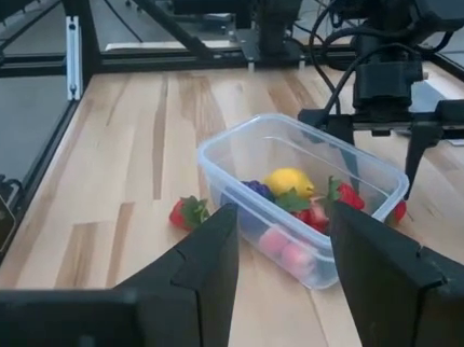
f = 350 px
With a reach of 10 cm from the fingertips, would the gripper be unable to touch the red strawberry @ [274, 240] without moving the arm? Yes
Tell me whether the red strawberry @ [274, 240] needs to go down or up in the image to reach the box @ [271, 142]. Up
